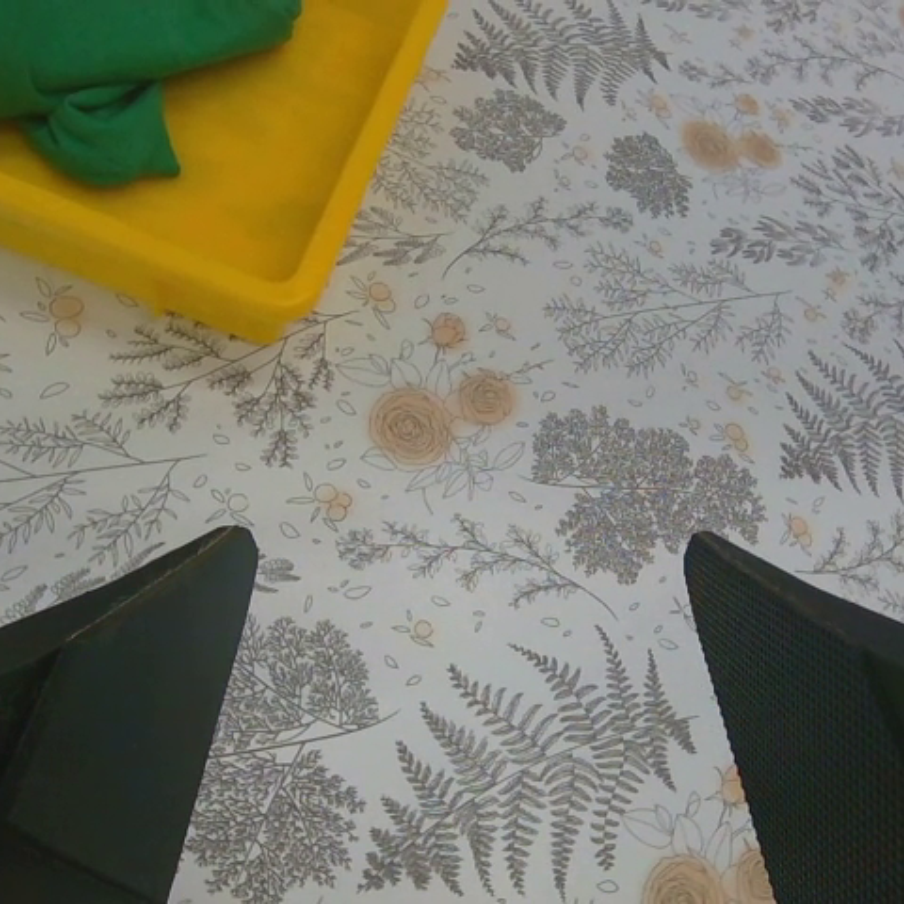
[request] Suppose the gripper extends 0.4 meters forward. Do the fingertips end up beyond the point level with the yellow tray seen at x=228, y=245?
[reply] yes
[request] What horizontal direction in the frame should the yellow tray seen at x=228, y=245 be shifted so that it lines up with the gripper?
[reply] right
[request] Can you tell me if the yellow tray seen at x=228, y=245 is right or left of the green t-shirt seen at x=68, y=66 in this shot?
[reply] right
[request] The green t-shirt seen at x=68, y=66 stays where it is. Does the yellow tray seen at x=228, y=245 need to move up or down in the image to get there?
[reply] up
